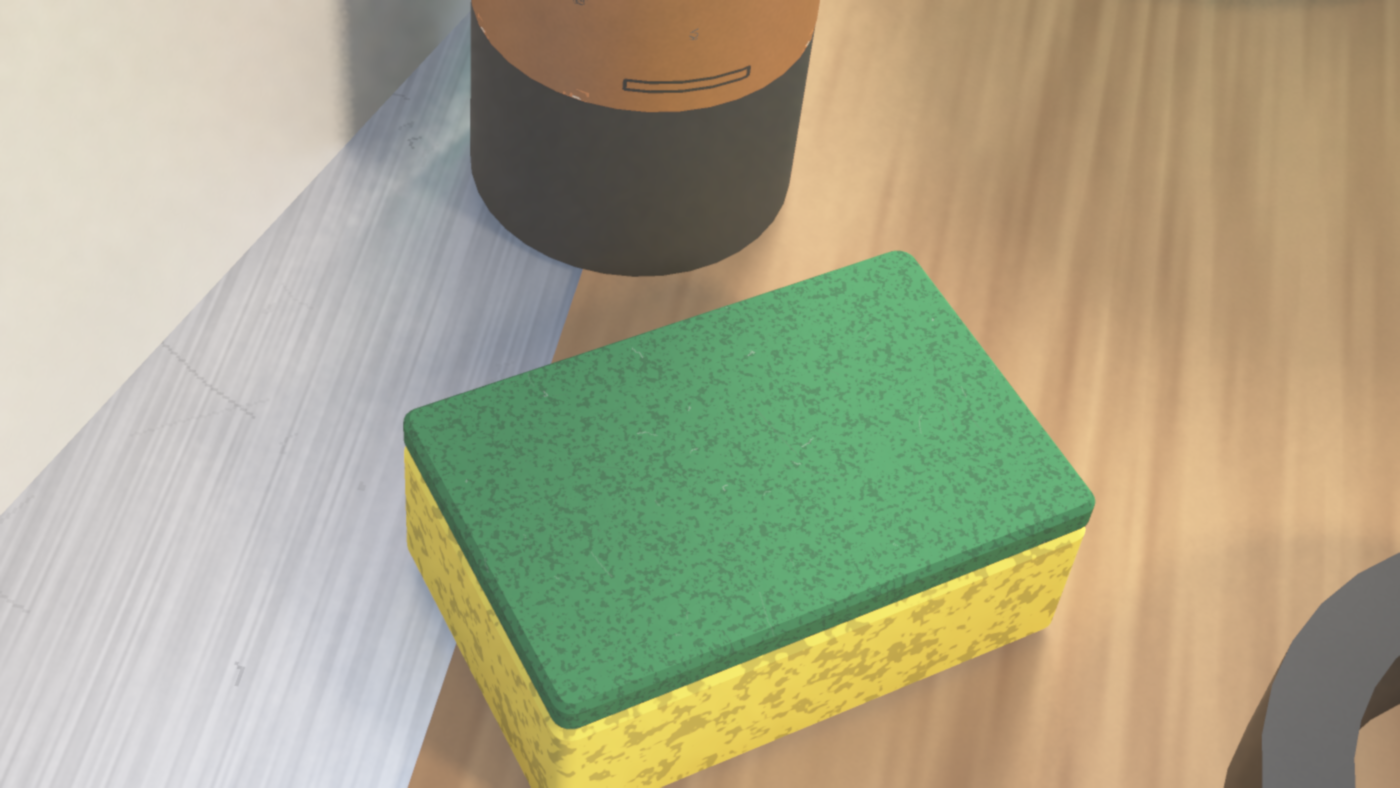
closest to lens, the sponge at x=737, y=525 or point x=526, y=142 = sponge at x=737, y=525
camera-to-point x=815, y=455 distance (inches) = 12.7
which farther point x=162, y=358 vs point x=832, y=637 = point x=162, y=358
